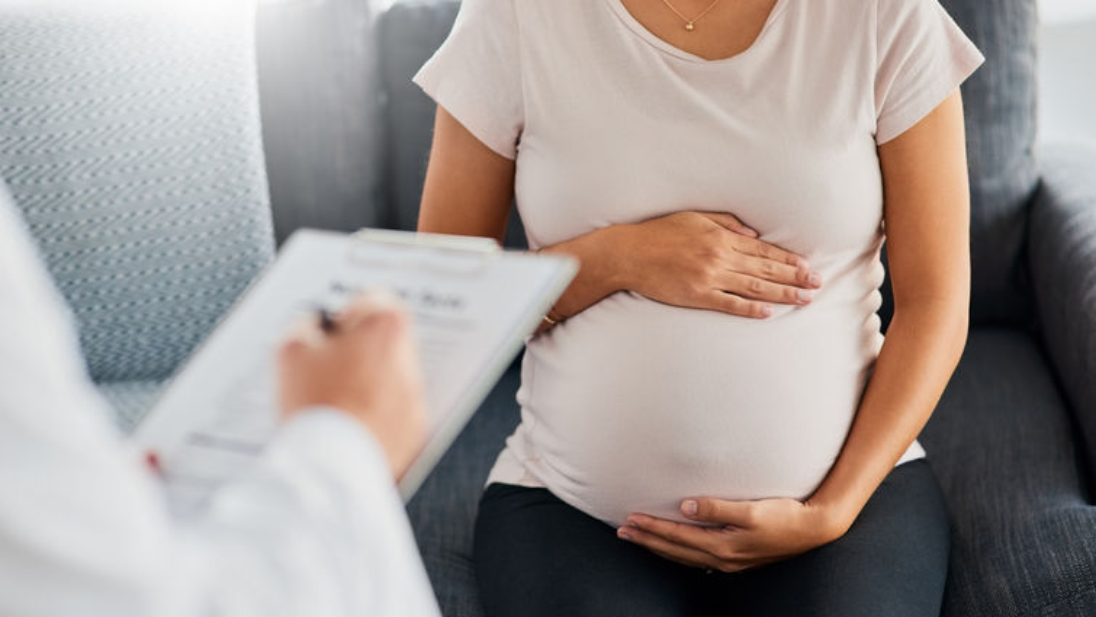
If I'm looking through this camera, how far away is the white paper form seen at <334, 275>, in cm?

about 114.2 cm

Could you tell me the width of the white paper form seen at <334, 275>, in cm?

about 20.2 cm

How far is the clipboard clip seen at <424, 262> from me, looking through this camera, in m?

about 1.129 m

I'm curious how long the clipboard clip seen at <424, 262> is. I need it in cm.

about 10.7 cm

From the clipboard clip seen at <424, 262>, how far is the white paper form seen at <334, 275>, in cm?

about 6.9 cm

